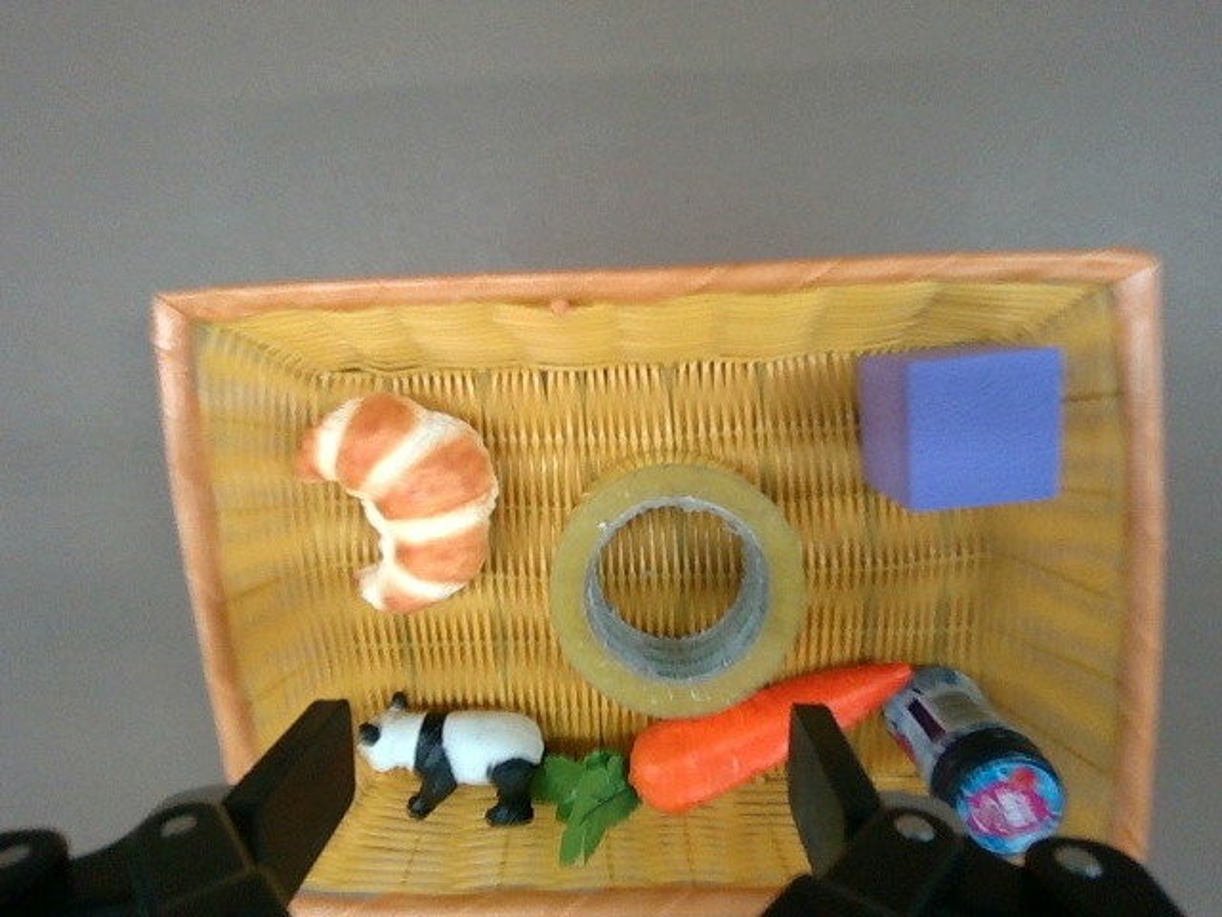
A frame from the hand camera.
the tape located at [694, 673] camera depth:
33.2 cm
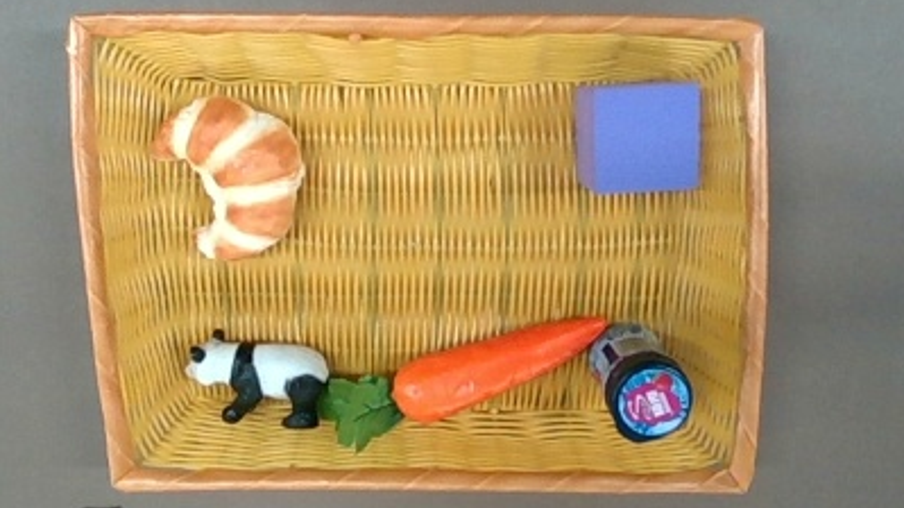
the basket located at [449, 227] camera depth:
56.8 cm
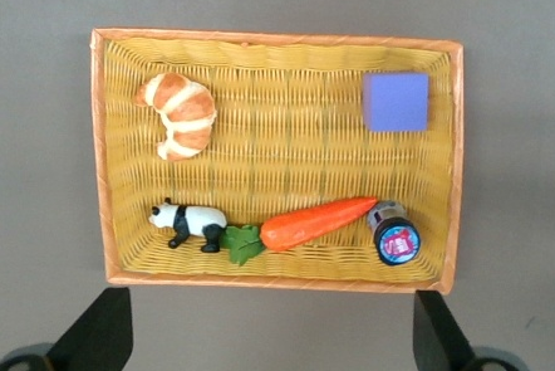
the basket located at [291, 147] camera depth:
58.4 cm
